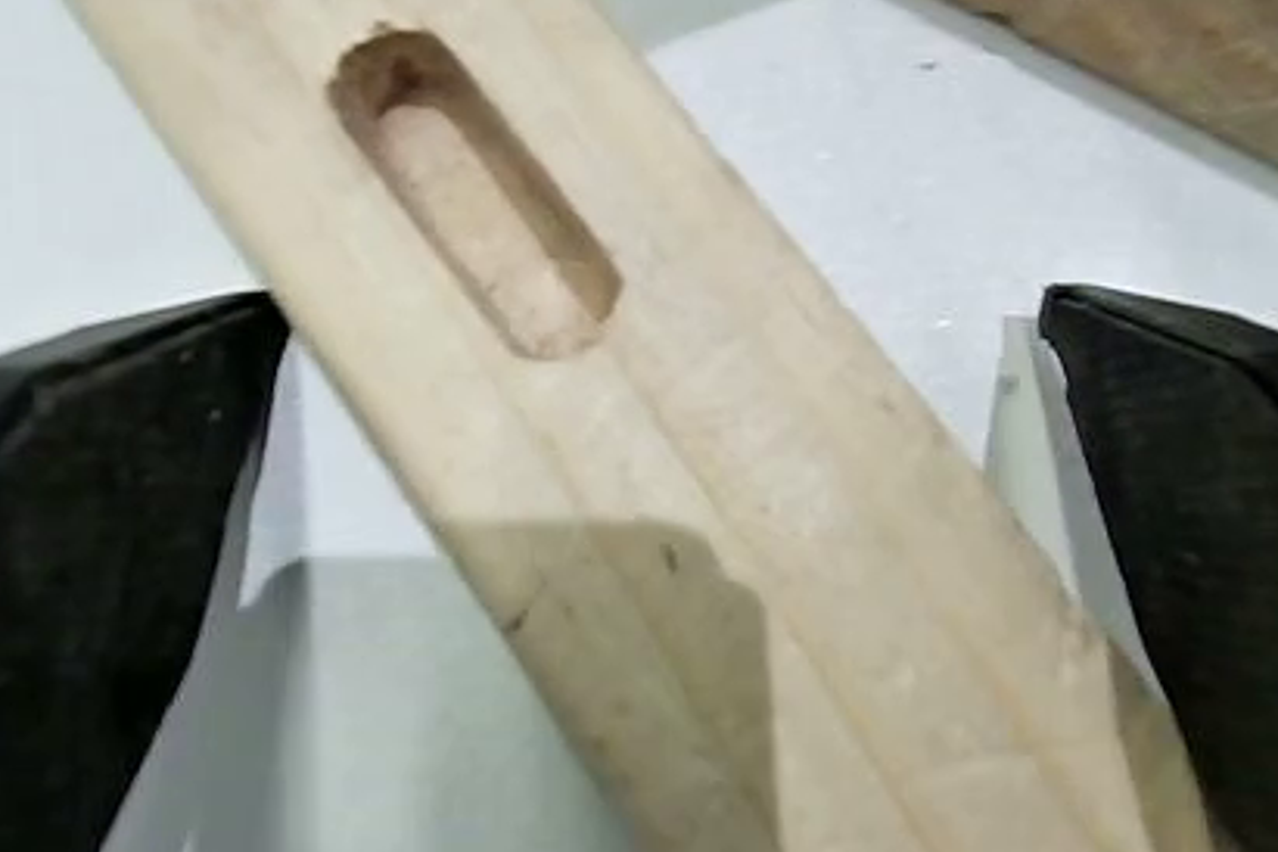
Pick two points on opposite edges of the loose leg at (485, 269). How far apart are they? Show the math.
True size ≈ 4.0 cm
Edges: (328, 376), (694, 129)
Size in the image = √((694 - 328)² + (376 - 129)²) = 442 px
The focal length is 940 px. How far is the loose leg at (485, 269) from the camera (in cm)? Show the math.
Distance = focal length × true size / size in the image = 940 × 4.0 / 442 = 8.5 cm
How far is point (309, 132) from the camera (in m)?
0.09
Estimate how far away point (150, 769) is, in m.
0.09
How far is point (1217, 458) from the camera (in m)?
0.07
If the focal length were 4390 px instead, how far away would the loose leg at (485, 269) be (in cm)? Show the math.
Distance = focal length × true size / size in the image = 4390 × 4.0 / 442 = 39.7 cm
